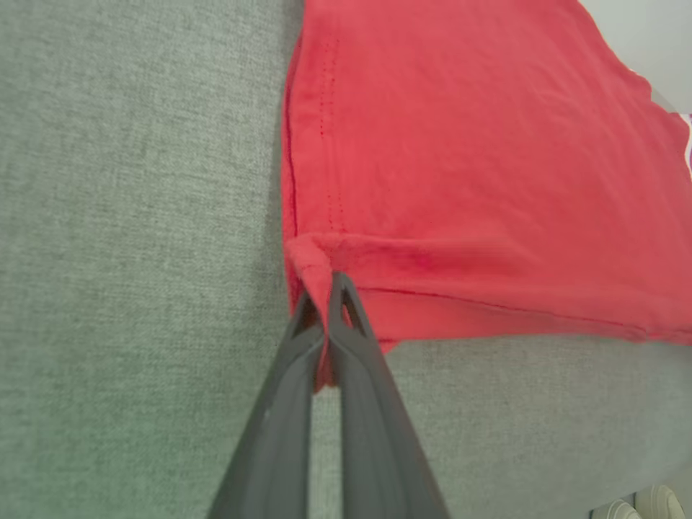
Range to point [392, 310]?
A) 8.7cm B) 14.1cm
B)
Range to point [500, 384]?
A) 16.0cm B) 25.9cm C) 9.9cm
A)
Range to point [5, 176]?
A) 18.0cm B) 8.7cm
B)
